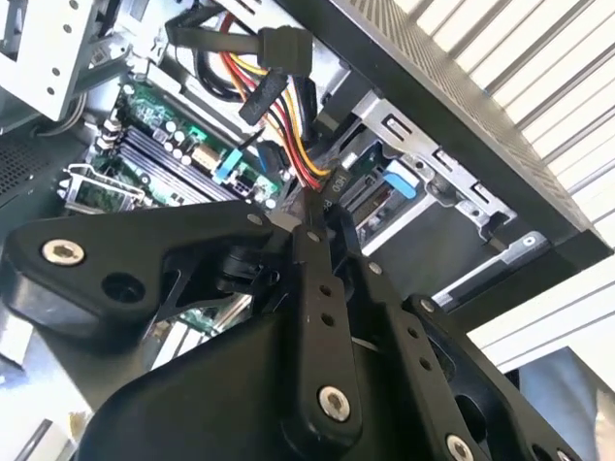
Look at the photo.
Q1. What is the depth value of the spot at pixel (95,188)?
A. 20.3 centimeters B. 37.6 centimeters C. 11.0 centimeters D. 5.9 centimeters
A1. B

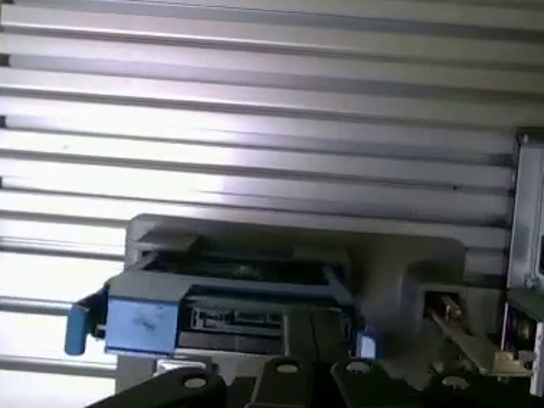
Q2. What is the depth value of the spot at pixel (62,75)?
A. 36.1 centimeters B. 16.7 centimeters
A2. A

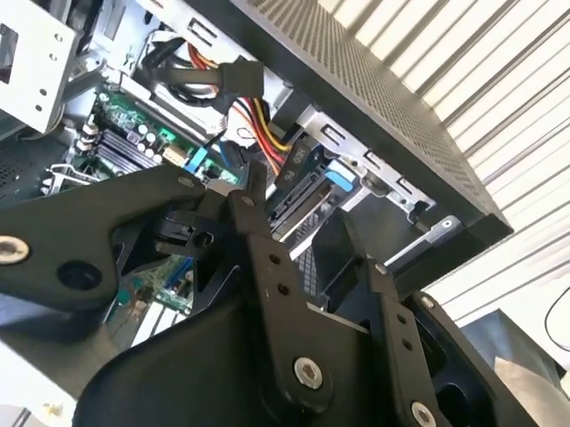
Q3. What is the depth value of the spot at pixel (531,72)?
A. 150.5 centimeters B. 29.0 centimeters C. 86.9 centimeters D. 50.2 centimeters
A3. B

